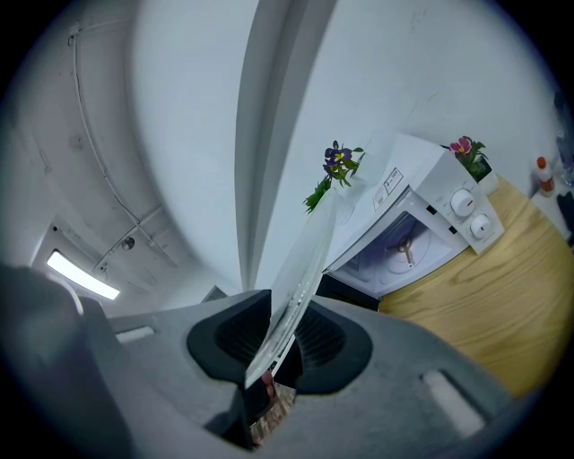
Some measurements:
**Question:** Would you say the three-armed drive hub at column 408, row 247 is behind point column 379, row 202, depth-wise, from the camera's view? Reply YES or NO.
**Answer:** YES

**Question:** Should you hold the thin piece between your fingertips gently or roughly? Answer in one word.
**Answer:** Gently

**Question:** From the camera's point of view, is point column 372, row 255 or point column 386, row 190 farther away?
**Answer:** point column 372, row 255

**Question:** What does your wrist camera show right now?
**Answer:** A gripper with black fingertips holds a thin, pale plate-like object near a white microwave on a wooden surface, with flowers by the wall and a ceiling light off to the left.

**Question:** What's the camera depth reading for point column 363, row 298? (in inches)
**Answer:** 15.2 inches

**Question:** Which one is more distant from the lens: point column 170, row 162 or point column 235, row 128?
**Answer:** point column 170, row 162

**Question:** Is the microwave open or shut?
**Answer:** The microwave is open, with its inside visible.

